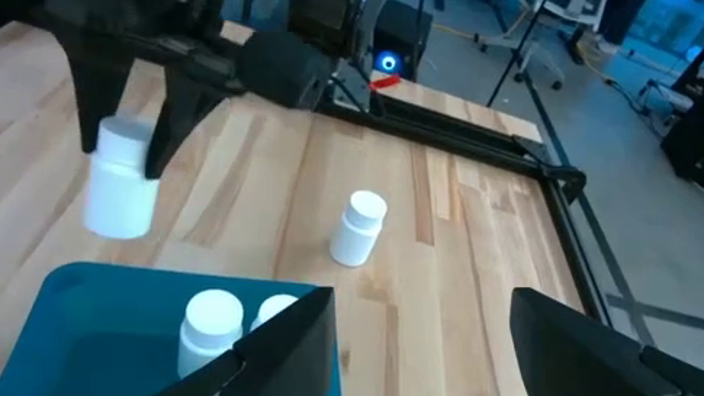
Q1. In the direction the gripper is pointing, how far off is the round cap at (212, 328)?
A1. That'd be 6.4 inches.

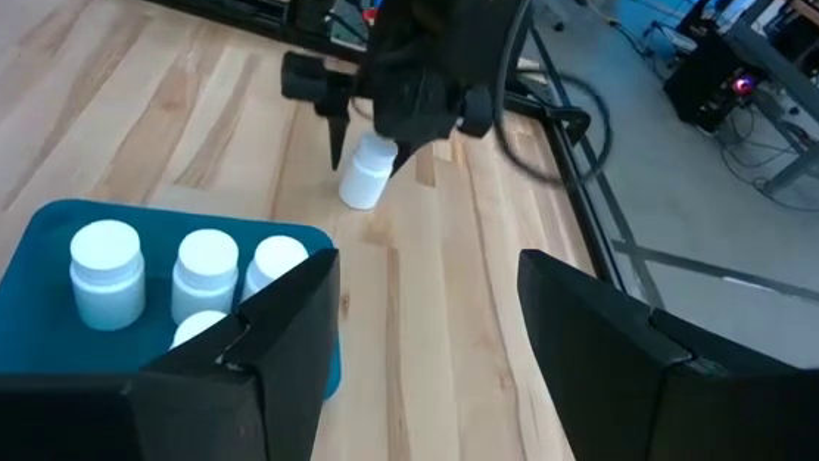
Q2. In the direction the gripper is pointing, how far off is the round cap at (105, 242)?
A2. That'd be 6.2 inches.

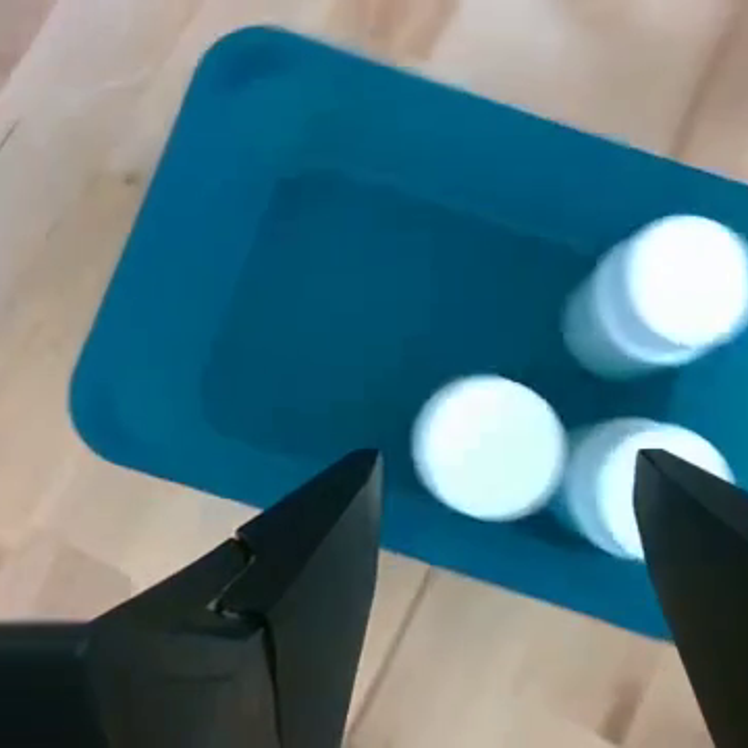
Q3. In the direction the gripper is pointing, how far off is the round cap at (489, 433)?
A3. That'd be 2.3 inches.

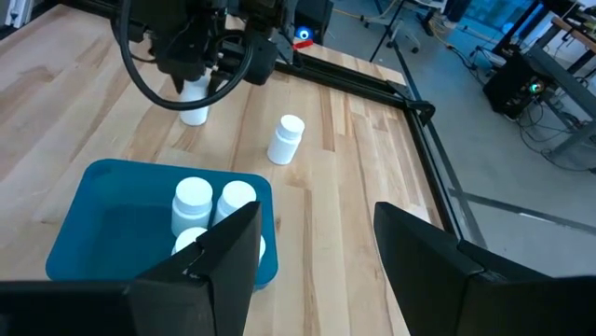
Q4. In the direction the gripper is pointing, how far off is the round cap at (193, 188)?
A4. That'd be 7.3 inches.

